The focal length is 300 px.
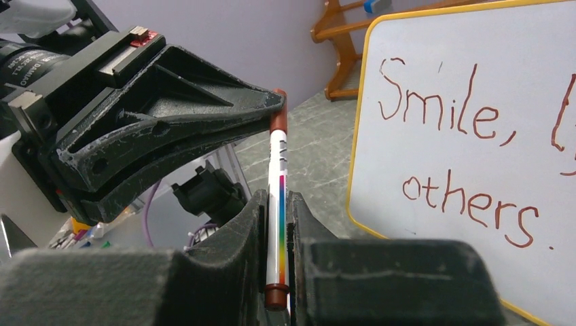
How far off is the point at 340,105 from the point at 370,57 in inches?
13.81

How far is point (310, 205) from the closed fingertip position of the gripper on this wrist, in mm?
387

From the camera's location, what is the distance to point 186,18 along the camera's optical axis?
2.088ft

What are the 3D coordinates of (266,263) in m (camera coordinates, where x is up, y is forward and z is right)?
(-0.039, 0.113, -0.010)

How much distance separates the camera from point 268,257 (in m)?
0.114

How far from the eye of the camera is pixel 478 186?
0.958 ft

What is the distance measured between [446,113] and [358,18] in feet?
1.683

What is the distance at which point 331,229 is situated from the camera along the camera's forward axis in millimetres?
474

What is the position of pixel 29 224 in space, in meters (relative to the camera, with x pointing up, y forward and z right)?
(-0.029, 0.134, -0.121)

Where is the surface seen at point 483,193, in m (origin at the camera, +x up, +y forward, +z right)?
(-0.032, 0.289, 0.188)

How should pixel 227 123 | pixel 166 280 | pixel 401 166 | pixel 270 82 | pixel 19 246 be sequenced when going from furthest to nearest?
pixel 270 82
pixel 401 166
pixel 227 123
pixel 19 246
pixel 166 280

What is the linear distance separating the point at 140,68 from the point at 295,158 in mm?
498

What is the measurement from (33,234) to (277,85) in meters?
0.692

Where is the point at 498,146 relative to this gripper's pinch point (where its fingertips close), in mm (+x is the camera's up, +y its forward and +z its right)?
(33, 125, 198)

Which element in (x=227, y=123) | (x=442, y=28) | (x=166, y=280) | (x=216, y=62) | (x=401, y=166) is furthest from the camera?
(x=216, y=62)

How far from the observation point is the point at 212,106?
0.173 m

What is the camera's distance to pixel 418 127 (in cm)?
33.2

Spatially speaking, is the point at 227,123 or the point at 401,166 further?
the point at 401,166

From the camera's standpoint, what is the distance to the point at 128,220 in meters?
0.766

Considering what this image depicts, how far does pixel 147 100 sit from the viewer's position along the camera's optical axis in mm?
162

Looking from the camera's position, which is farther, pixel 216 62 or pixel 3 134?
pixel 216 62

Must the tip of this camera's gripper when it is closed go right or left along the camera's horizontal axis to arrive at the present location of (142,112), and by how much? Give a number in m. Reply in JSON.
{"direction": "left", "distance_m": 0.075}

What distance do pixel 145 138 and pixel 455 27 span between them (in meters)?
0.300

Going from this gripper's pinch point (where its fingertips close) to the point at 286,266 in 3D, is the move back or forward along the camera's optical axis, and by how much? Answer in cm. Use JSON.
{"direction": "back", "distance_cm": 3.9}

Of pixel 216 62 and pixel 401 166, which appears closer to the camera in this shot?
pixel 401 166

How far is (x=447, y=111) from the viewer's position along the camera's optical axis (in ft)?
1.001

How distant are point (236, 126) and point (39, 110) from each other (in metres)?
0.090
